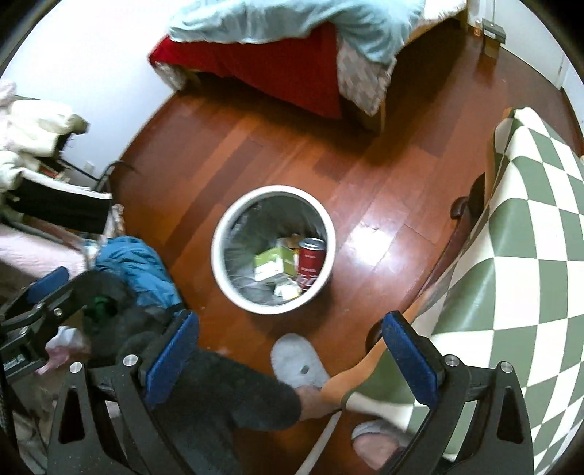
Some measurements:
- distance the surface at (321, 254) to the surface at (214, 116): 103 centimetres.
- the surface at (171, 373) camera range: 8 centimetres.
- camera-to-surface at (214, 116) distance: 102 centimetres.
- distance camera to the surface at (346, 90): 52 centimetres.
- farther object (the surface at (130, 263) | the surface at (210, 101)): The surface at (210, 101).
- estimated depth of the surface at (321, 254): 48 centimetres.
- range to the surface at (167, 232): 89 centimetres.
- 3D dist the surface at (346, 90) to the surface at (130, 263): 89 centimetres.
